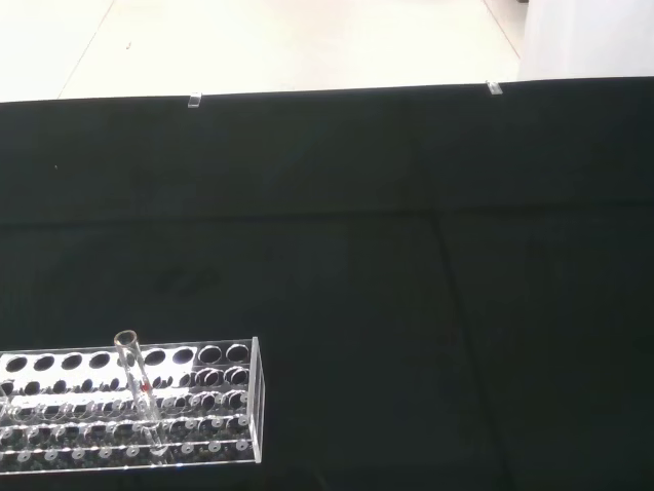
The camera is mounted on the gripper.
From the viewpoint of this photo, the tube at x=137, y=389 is 50.3 cm away.
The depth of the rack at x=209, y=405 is 53.9 cm.
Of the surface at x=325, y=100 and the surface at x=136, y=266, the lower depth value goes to the surface at x=136, y=266.
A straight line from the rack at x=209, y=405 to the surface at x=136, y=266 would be 26.0 cm long.
